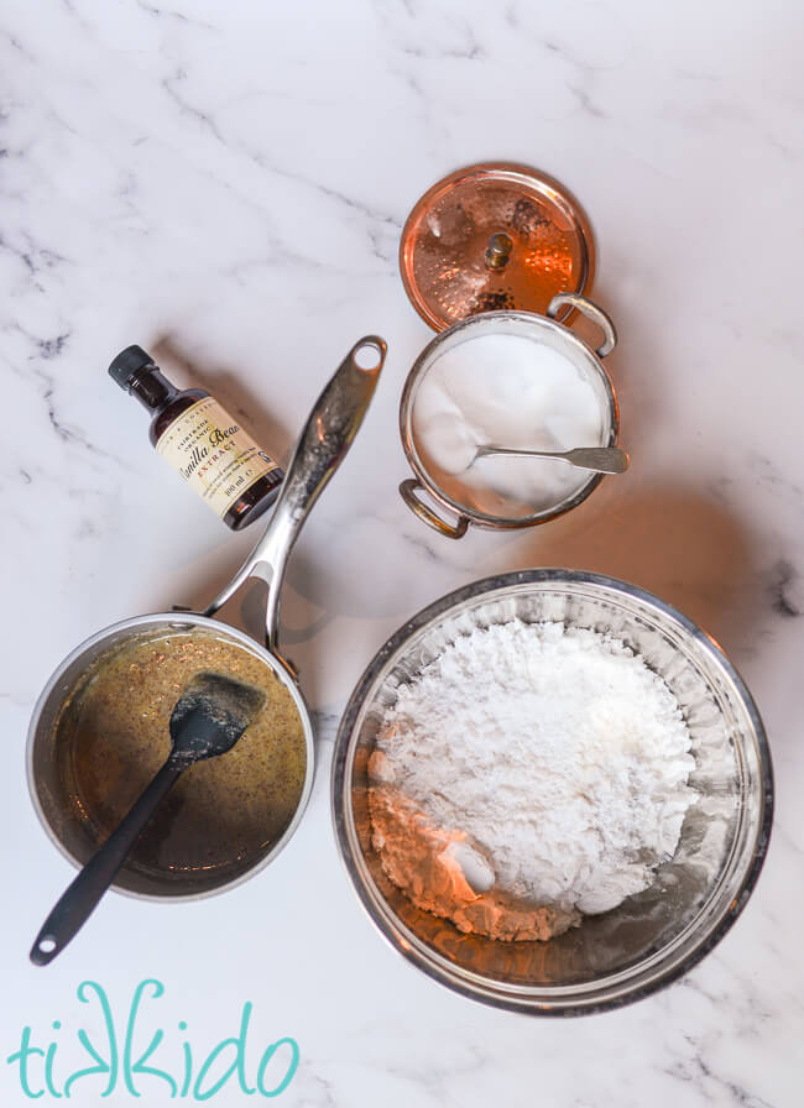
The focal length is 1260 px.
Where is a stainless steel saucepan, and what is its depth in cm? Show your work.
Pixel: (260, 563)
Edges: (82, 865), (379, 340)
Apparent size = √((379 − 82)² + (865 − 340)²) = 603 px
Real size ≈ 31.5 cm
Depth = focal length × real size ÷ apparent size = 1260 × 31.5 ÷ 603 = 65.8 cm
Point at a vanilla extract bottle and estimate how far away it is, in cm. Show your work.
Pixel: (202, 442)
Edges: (119, 354), (265, 510)
Apparent size = √((265 − 119)² + (510 − 354)²) = 214 px
Real size ≈ 11.9 cm
Depth = focal length × real size ÷ apparent size = 1260 × 11.9 ÷ 214 = 70.1 cm
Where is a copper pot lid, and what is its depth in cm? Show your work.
Pixel: (494, 244)
Edges: (400, 264), (588, 224)
Apparent size = √((588 − 400)² + (264 − 224)²) = 192 px
Real size ≈ 11.4 cm
Depth = focal length × real size ÷ apparent size = 1260 × 11.4 ÷ 192 = 74.8 cm
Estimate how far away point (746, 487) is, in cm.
74.2
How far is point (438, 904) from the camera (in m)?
0.666
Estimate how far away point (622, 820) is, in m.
0.665
